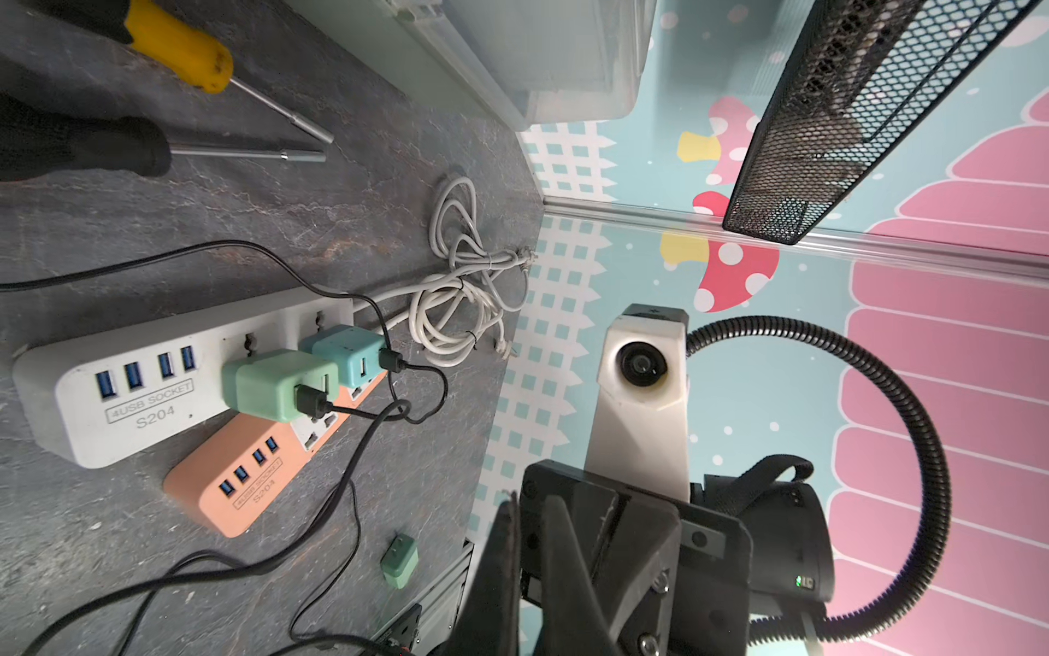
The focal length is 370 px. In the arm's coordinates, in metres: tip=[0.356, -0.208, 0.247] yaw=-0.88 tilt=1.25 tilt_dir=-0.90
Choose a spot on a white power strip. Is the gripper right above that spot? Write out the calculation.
White power strip: pixel (115, 390)
Spot straight below the gripper: (30, 360)
Gap right in the picture ≈ 0.009 m
Gap up in the picture ≈ -0.015 m
Picture right, in the arm's axes = (cos(yaw), sin(yaw)) = (cos(-0.88), sin(-0.88)) = (0.637, -0.771)
Picture up, in the arm's axes = (-sin(yaw), cos(yaw)) = (0.771, 0.637)
Move = gap right * picture right + gap up * picture up = 0.009 * (0.637, -0.771) + (-0.015) * (0.771, 0.637) = (-0.006, -0.016) m
Target = tip + move = (0.356, -0.208) + (-0.006, -0.016) = (0.350, -0.224) m
Length of the move = sqrt((-0.006)^2 + (-0.016)^2) = 0.017 m
Lined up (within 0.02 m)? 0.017 < 0.02, so yes
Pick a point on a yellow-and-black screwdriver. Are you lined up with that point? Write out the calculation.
Yellow-and-black screwdriver: pixel (136, 23)
Spot straight below the gripper: (30, 360)
Gap right in the picture ≈ 0.072 m
Gap up in the picture ≈ 0.120 m
Picture right, in the arm's axes = (cos(yaw), sin(yaw)) = (cos(-0.88), sin(-0.88)) = (0.637, -0.771)
Picture up, in the arm's axes = (-sin(yaw), cos(yaw)) = (0.771, 0.637)
Move = gap right * picture right + gap up * picture up = 0.072 * (0.637, -0.771) + 0.120 * (0.771, 0.637) = (0.138, 0.021) m
Target = tip + move = (0.356, -0.208) + (0.138, 0.021) = (0.494, -0.187) m
Length of the move = sqrt(0.138^2 + 0.021^2) = 0.140 m
Lined up (within 0.02 m)? 0.140 >= 0.02, so no
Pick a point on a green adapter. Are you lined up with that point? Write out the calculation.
Green adapter: pixel (260, 379)
Spot straight below the gripper: (30, 360)
Gap right in the picture ≈ 0.048 m
Gap up in the picture ≈ -0.030 m
Picture right, in the arm's axes = (cos(yaw), sin(yaw)) = (cos(-0.88), sin(-0.88)) = (0.637, -0.771)
Picture up, in the arm's axes = (-sin(yaw), cos(yaw)) = (0.771, 0.637)
Move = gap right * picture right + gap up * picture up = 0.048 * (0.637, -0.771) + (-0.030) * (0.771, 0.637) = (0.007, -0.056) m
Target = tip + move = (0.356, -0.208) + (0.007, -0.056) = (0.363, -0.264) m
Length of the move = sqrt(0.007^2 + (-0.056)^2) = 0.056 m
Lined up (within 0.02 m)? 0.056 >= 0.02, so no
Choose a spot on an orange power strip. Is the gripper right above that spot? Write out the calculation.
Orange power strip: pixel (227, 481)
Spot straight below the gripper: (30, 360)
Gap right in the picture ≈ 0.029 m
Gap up in the picture ≈ -0.098 m
Picture right, in the arm's axes = (cos(yaw), sin(yaw)) = (cos(-0.88), sin(-0.88)) = (0.637, -0.771)
Picture up, in the arm's axes = (-sin(yaw), cos(yaw)) = (0.771, 0.637)
Move = gap right * picture right + gap up * picture up = 0.029 * (0.637, -0.771) + (-0.098) * (0.771, 0.637) = (-0.057, -0.085) m
Target = tip + move = (0.356, -0.208) + (-0.057, -0.085) = (0.299, -0.293) m
Length of the move = sqrt((-0.057)^2 + (-0.085)^2) = 0.102 m
Lined up (within 0.02 m)? 0.102 >= 0.02, so no
